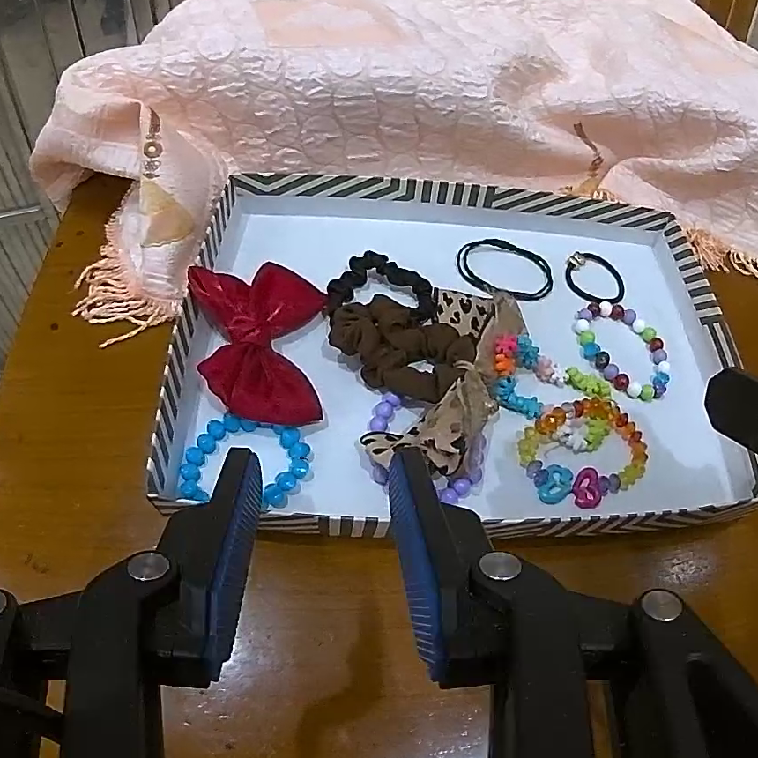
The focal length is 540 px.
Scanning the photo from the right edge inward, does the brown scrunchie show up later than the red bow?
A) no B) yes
A
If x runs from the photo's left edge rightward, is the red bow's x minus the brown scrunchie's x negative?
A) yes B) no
A
